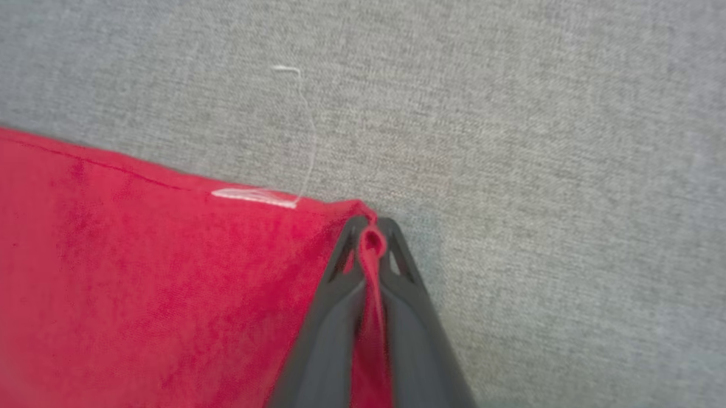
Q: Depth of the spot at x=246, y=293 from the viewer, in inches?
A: roughly 4.3 inches
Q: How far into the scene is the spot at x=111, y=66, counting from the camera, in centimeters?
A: roughly 12.3 centimeters
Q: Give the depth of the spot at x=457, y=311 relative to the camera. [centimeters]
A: roughly 11.0 centimeters
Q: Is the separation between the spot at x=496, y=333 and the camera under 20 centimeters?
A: yes
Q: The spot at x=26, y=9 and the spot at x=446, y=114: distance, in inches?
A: roughly 6.4 inches
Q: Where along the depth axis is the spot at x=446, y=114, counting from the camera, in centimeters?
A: roughly 11.4 centimeters
